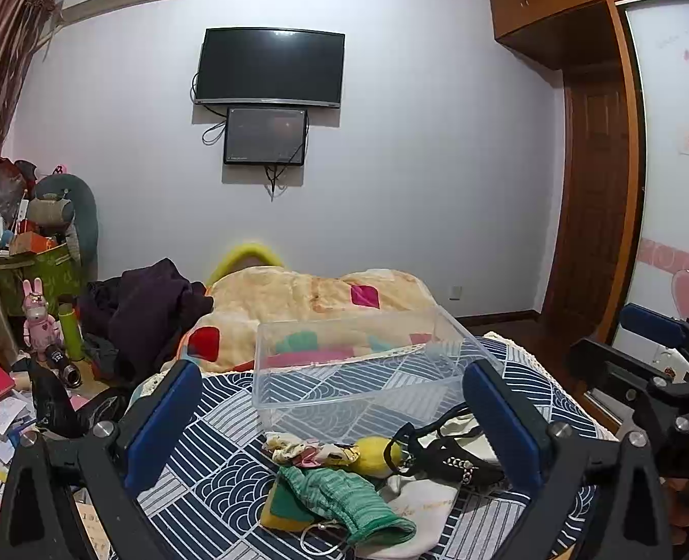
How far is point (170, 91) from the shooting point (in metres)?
1.21

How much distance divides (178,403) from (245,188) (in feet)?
5.10

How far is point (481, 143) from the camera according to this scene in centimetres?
172.1

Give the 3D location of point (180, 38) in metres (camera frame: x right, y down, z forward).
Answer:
(-0.854, -1.272, 1.116)

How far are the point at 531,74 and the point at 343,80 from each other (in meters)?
1.50

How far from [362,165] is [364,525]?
1.63m

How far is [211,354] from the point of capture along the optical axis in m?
0.65

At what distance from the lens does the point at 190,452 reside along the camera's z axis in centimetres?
26.5

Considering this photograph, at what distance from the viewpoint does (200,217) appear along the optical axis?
1.47m

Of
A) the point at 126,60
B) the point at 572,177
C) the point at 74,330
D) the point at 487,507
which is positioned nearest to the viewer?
the point at 487,507

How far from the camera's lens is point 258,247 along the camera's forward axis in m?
1.58

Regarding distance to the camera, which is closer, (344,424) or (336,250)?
(344,424)

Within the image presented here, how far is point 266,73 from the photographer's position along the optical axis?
1261 millimetres

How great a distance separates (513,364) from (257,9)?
1.88 m

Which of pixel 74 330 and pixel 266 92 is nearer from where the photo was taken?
pixel 74 330

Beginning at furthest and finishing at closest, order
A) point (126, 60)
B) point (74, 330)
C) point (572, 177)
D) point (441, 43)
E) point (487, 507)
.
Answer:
1. point (572, 177)
2. point (441, 43)
3. point (126, 60)
4. point (74, 330)
5. point (487, 507)

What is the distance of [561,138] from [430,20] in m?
1.33

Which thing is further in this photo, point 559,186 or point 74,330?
point 559,186

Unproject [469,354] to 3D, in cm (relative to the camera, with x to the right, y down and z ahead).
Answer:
(15.3, 9.1, 35.6)

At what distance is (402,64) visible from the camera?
1.45 metres

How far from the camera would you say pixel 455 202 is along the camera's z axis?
1796mm

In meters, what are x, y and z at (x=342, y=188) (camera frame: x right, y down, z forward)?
(-0.010, -0.478, 1.608)

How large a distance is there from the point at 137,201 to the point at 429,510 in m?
1.73
